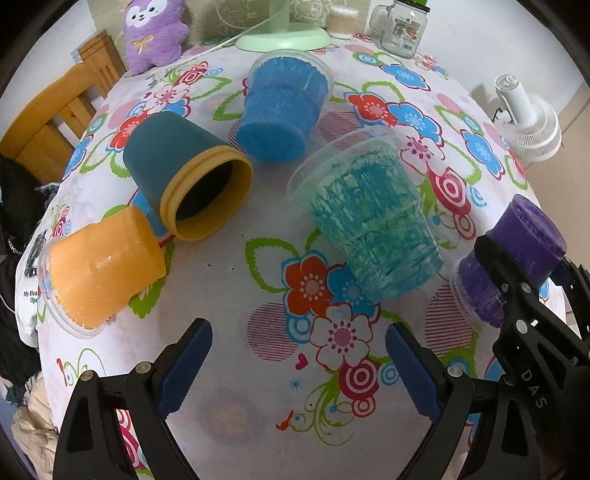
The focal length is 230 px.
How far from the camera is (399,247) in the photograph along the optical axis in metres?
0.100

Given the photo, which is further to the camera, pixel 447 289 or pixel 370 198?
pixel 447 289

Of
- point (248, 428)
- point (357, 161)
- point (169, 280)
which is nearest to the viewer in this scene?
point (357, 161)

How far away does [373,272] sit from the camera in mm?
109

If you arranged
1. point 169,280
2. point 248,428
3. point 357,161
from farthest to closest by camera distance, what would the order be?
point 169,280, point 248,428, point 357,161

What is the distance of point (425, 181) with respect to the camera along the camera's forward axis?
176mm

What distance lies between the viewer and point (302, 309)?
142 mm

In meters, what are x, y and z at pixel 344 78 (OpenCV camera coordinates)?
(0.062, -0.233, 0.223)

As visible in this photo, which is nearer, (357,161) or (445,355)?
(357,161)

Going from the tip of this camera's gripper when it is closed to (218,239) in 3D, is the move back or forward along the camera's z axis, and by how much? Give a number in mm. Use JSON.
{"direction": "forward", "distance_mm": 24}

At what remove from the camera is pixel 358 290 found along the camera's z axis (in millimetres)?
147

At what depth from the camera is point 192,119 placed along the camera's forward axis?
0.636 ft

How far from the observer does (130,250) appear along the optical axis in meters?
0.103

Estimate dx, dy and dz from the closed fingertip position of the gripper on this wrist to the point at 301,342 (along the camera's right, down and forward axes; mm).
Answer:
(3, 19, 6)

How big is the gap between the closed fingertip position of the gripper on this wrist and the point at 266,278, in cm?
3.3

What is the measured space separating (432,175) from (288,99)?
0.485 feet

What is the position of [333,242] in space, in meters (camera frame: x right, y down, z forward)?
(0.020, -0.008, 0.122)

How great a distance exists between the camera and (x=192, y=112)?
19.8 centimetres

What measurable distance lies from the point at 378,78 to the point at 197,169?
29.3cm

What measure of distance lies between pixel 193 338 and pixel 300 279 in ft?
0.257

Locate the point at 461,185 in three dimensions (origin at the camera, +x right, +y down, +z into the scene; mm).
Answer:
(168, -73, 179)

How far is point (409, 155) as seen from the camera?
18.5 cm

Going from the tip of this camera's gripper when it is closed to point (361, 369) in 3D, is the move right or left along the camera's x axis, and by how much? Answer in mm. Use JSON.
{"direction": "right", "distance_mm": 43}

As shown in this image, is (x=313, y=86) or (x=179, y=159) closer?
(x=179, y=159)

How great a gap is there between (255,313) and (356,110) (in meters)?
0.222

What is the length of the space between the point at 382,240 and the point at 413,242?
0.052 ft
